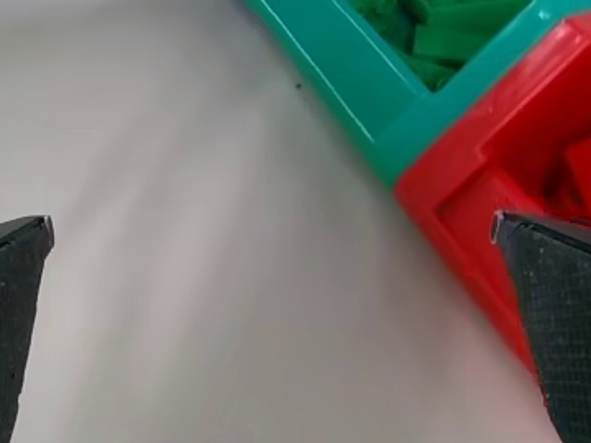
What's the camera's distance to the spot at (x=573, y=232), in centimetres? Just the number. 8.9
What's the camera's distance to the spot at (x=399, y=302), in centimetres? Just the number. 19.7
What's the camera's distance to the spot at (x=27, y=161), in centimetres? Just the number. 22.2
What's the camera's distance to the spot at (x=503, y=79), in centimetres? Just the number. 17.8
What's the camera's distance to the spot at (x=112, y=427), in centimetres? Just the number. 16.5
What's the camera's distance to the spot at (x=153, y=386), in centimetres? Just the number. 17.3
